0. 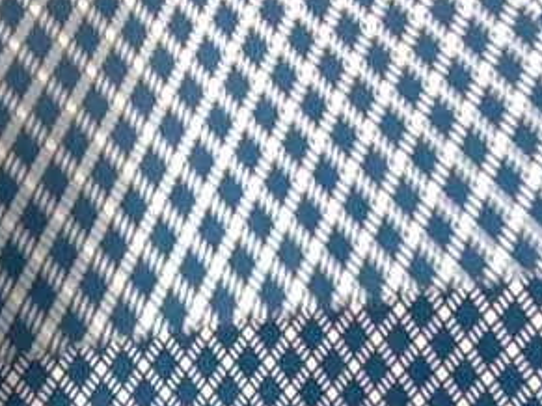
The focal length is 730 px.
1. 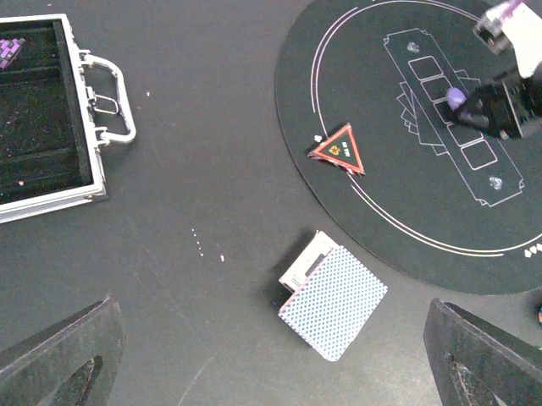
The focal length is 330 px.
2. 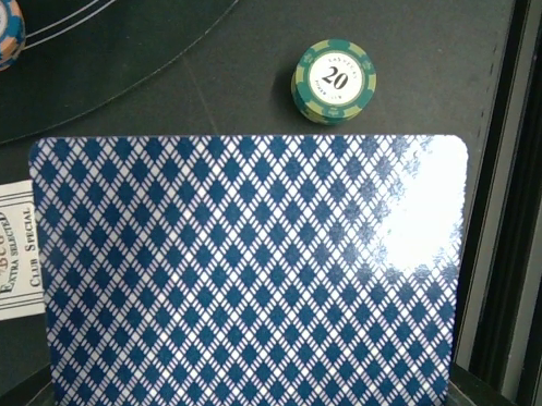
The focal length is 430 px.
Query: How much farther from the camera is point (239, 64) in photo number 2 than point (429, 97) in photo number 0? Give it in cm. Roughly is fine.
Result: 17 cm
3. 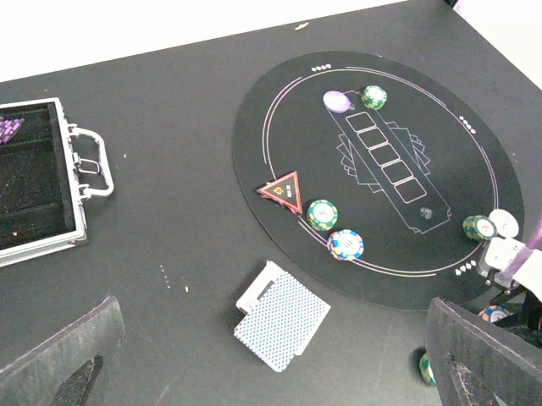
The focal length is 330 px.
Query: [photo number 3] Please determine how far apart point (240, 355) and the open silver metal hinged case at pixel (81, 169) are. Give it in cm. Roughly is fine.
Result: Roughly 30 cm
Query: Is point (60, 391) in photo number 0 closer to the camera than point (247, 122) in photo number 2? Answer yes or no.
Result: Yes
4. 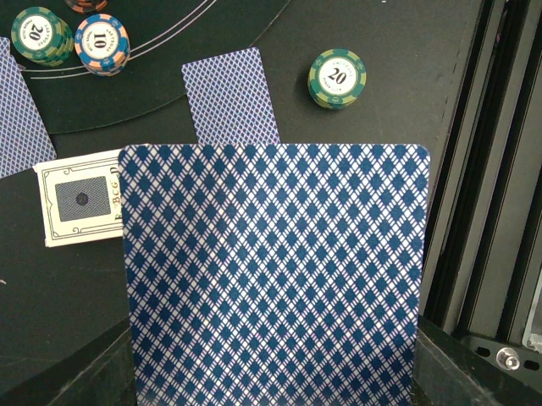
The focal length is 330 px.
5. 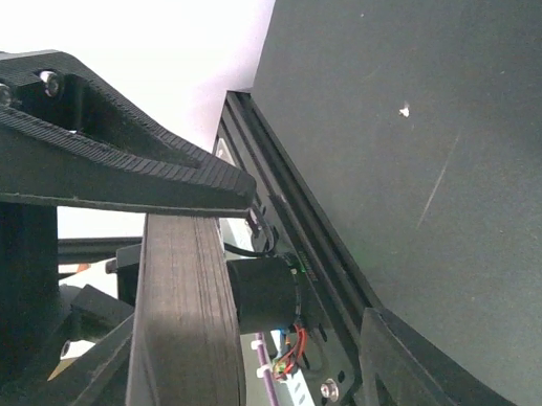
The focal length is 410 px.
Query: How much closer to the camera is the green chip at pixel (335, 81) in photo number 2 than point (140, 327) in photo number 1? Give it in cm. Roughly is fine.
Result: 9 cm
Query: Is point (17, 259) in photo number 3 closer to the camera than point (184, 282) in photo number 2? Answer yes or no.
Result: No
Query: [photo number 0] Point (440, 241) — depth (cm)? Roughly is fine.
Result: Roughly 6 cm
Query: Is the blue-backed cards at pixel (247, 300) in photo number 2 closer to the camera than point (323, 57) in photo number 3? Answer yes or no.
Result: Yes
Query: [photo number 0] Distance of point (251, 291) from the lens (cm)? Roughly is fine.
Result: Roughly 6 cm
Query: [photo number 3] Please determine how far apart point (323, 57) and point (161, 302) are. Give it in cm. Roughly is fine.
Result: Roughly 51 cm
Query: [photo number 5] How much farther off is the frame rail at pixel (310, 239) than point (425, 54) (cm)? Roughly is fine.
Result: Roughly 10 cm
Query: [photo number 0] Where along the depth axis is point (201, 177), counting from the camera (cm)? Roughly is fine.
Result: Roughly 6 cm
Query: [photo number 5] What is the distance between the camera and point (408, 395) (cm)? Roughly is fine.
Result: Roughly 7 cm
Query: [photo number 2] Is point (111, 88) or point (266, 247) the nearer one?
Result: Point (266, 247)
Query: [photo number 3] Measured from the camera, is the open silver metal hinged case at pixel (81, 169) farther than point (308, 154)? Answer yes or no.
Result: No
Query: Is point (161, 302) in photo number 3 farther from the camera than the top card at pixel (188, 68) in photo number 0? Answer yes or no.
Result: Yes
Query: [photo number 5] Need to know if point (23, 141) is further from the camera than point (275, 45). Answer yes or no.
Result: No
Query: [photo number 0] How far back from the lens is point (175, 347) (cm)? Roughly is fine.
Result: Roughly 7 cm
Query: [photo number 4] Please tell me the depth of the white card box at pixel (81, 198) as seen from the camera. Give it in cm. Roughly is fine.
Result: Roughly 25 cm
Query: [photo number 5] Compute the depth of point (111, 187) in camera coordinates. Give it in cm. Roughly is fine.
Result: Roughly 9 cm
